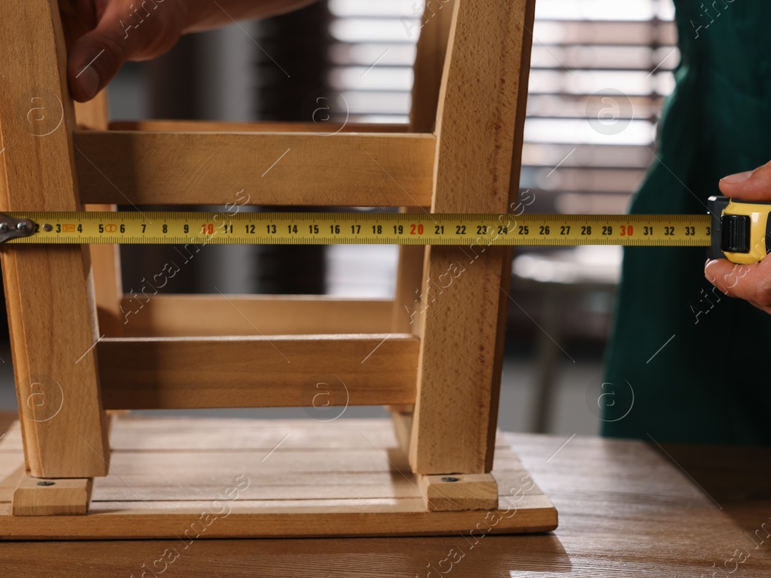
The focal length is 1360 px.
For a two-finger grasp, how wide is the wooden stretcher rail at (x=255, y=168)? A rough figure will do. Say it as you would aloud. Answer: three centimetres
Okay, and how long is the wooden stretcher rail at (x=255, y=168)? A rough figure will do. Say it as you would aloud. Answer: seventeen centimetres
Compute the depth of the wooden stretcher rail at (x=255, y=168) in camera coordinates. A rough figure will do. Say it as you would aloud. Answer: sixty-four centimetres
